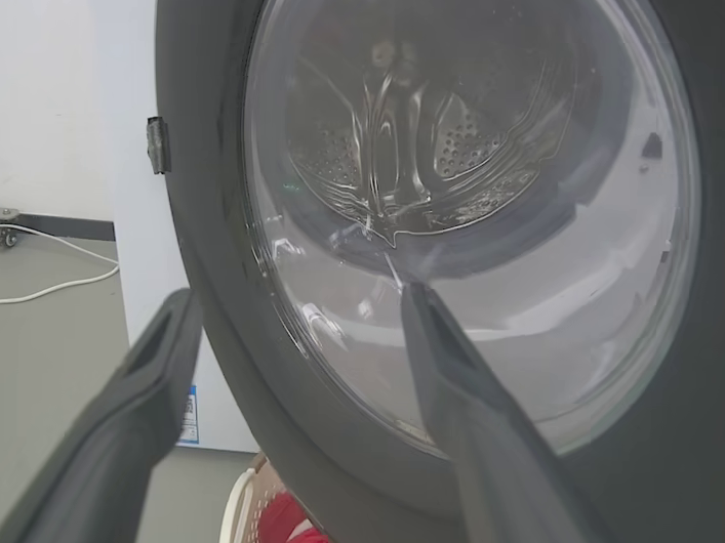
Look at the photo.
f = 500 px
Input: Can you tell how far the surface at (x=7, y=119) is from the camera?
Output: It's about 38.3 inches away.
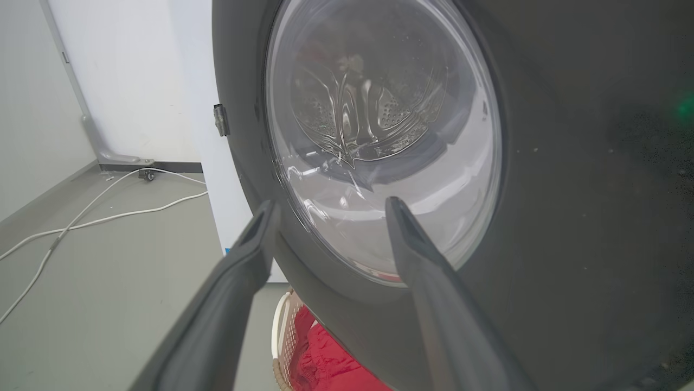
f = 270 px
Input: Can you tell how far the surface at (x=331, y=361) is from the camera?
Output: It's about 17.5 inches away.
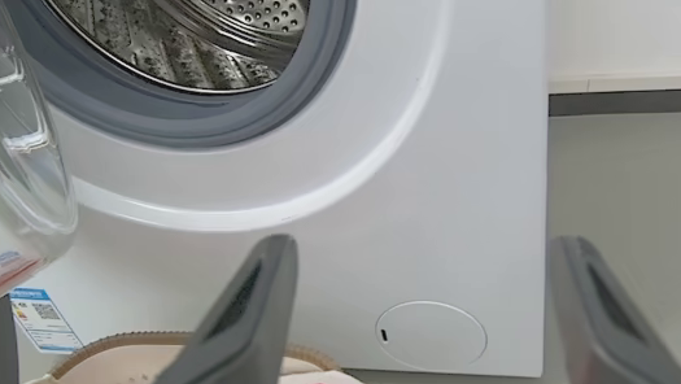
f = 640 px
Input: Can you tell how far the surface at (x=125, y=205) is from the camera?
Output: It's about 24.8 inches away.
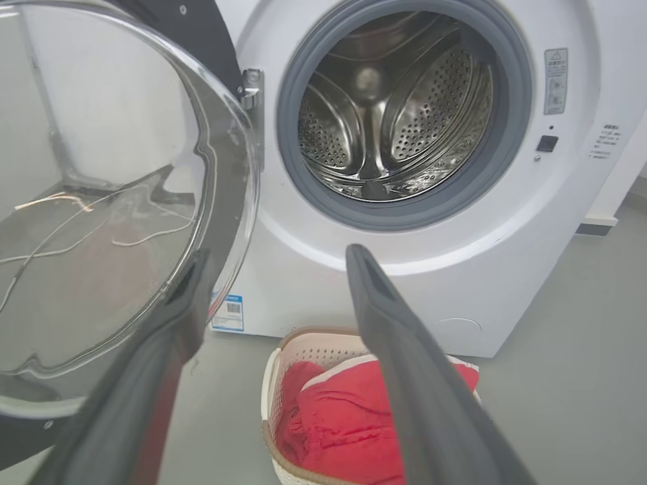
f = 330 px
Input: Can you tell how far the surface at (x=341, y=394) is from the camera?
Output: It's about 20.6 inches away.
